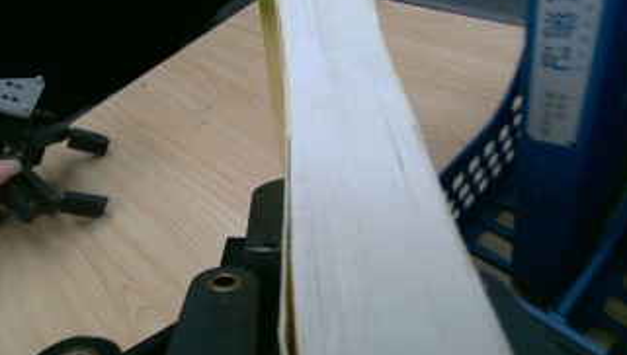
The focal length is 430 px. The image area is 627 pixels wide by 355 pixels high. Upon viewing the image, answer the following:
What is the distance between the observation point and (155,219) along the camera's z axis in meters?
0.382

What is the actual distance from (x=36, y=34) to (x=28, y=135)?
3.639ft

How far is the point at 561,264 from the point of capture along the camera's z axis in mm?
241

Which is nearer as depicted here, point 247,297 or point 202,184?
point 247,297

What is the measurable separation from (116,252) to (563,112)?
345mm

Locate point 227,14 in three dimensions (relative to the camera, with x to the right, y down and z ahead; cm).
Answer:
(-35.6, -67.1, 173.8)

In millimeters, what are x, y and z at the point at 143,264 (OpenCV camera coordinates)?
(-144, 74, 350)

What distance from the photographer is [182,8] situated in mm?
1581

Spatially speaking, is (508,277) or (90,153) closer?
(508,277)

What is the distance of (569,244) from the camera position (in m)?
0.231

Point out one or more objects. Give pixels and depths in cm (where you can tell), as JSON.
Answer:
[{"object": "blue rack", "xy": [499, 158], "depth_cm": 30.3}, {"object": "pale page block", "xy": [362, 196]}]

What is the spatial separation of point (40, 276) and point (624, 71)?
43.4 centimetres

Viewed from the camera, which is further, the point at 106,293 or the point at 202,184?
the point at 202,184

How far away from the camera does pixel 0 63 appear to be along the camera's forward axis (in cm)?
120.4

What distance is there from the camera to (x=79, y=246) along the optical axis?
0.376 metres

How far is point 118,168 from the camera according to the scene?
0.442 metres

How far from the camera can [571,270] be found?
0.258 metres

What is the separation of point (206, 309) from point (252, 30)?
57.1 cm
